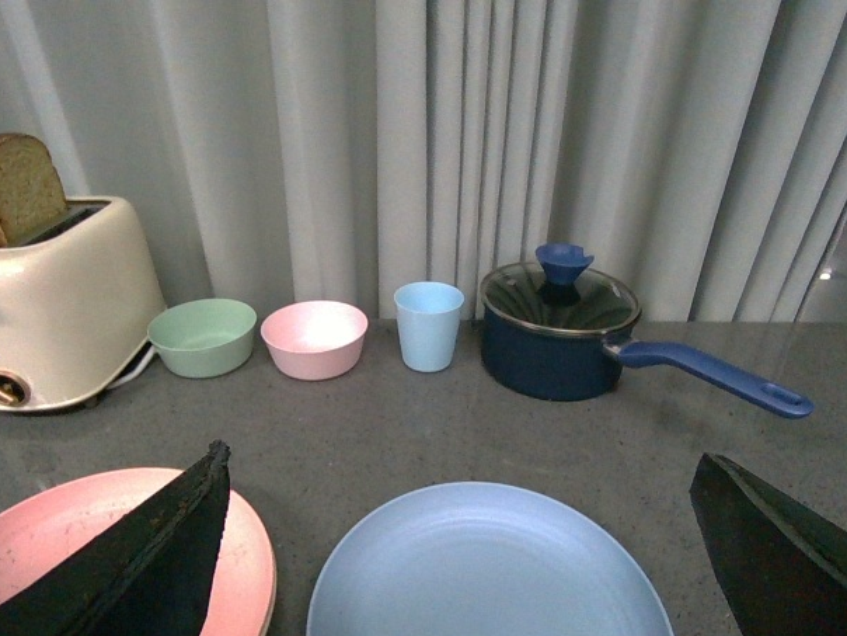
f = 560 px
Input: Where does the light blue plate at 462,576 sit, left or right, with respect to the gripper?
Output: right
Input: Does the hand have to go higher or lower in its camera image to point at the light blue plate at 462,576?
Output: down
Input: What is the projected distance from the fingertips to the light blue plate at 462,576 along the approach direction (centimetres)? Digits only.
Output: 18
